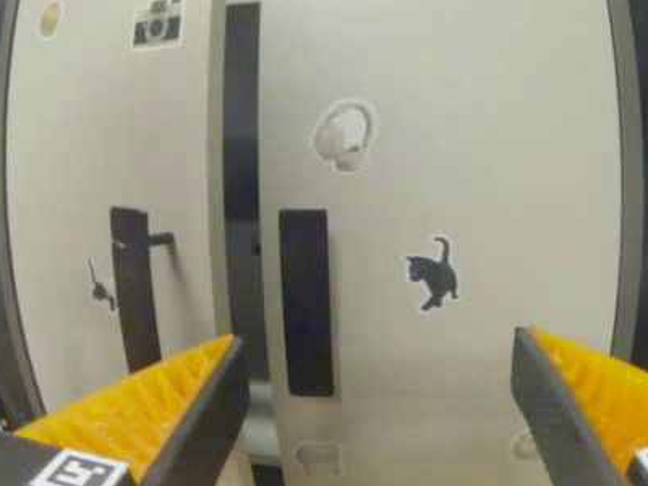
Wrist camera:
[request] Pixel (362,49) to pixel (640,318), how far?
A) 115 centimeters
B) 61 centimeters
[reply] B) 61 centimeters
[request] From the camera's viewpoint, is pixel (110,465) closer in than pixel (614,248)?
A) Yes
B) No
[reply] A) Yes
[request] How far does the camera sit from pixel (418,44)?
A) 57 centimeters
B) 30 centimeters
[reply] B) 30 centimeters
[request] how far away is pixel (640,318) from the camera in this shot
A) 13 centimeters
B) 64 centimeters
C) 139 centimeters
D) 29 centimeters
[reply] B) 64 centimeters
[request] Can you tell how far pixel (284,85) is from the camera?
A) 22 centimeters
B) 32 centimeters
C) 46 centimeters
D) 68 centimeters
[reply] B) 32 centimeters
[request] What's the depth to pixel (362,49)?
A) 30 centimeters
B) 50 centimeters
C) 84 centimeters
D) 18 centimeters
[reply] A) 30 centimeters
